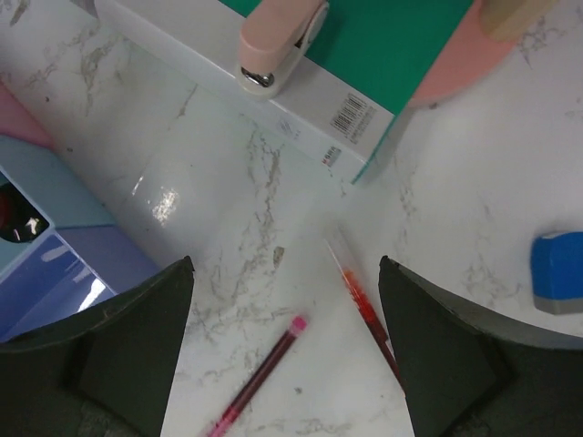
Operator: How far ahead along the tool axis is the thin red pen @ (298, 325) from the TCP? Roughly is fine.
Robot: 2 centimeters
